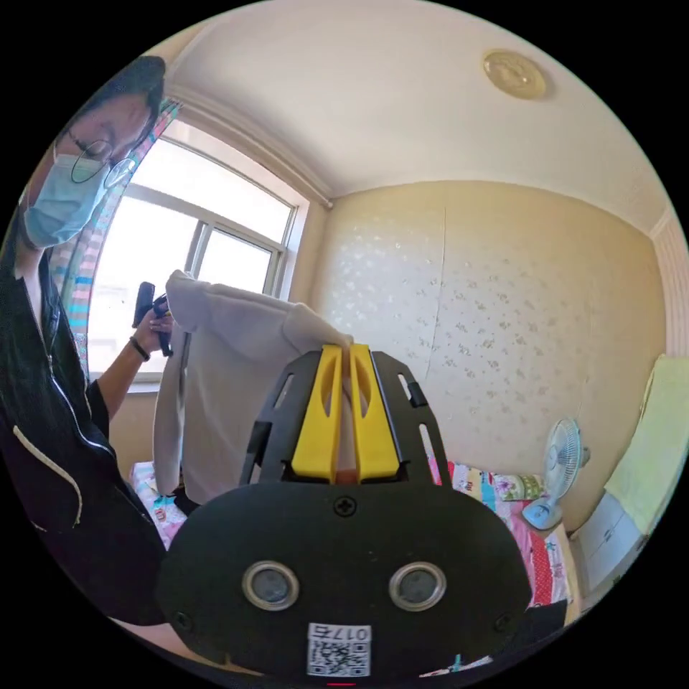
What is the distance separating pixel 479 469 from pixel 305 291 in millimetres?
2169

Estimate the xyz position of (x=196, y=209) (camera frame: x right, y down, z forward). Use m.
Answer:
(-1.116, -1.065, 1.052)

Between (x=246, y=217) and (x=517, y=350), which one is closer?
(x=517, y=350)

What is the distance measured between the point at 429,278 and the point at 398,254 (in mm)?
349

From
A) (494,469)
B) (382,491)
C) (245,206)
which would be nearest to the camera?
(382,491)

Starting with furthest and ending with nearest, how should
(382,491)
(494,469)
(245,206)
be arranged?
(245,206), (494,469), (382,491)

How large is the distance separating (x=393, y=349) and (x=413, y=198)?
1385 millimetres

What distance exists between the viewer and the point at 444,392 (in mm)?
1312

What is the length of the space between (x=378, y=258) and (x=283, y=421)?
1.787 metres

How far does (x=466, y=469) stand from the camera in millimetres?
1111

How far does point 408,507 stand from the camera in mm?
43

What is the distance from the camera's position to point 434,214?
1.347 metres

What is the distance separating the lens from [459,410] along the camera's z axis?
1.242m

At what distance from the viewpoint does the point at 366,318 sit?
1678 mm

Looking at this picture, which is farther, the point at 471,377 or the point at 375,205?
the point at 375,205

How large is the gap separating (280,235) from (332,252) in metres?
0.577

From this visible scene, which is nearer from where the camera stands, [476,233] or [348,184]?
[476,233]

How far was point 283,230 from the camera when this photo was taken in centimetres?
183.3

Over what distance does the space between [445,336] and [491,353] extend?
0.352 metres

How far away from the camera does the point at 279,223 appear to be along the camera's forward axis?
5.827 feet

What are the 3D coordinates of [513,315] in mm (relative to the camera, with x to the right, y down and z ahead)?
(1168, -237, 1062)

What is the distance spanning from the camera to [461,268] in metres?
1.258

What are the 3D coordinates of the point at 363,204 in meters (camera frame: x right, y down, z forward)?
(0.210, -1.481, 1.718)
